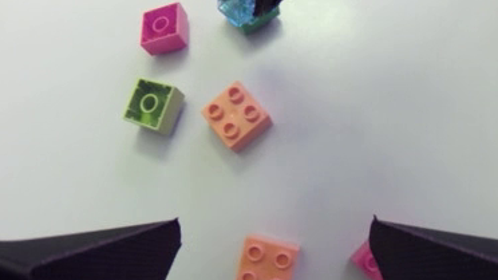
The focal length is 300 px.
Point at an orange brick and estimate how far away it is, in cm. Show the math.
Pixel: (237, 117)
Endpoints: (216, 133), (256, 100)
Span in the image = √((256 - 216)² + (133 - 100)²) = 52 px
Physical span ≈ 3.1 cm
Depth = focal length · physical span / span in the image = 300 · 3.1 / 52 = 17.9 cm
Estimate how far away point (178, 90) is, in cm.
19.3
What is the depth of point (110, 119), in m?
0.21
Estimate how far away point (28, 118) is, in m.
0.23
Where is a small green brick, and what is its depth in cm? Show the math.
Pixel: (157, 98)
Endpoints: (146, 128), (162, 85)
Span in the image = √((162 - 146)² + (128 - 85)²) = 46 px
Physical span ≈ 3.1 cm
Depth = focal length · physical span / span in the image = 300 · 3.1 / 46 = 20.2 cm
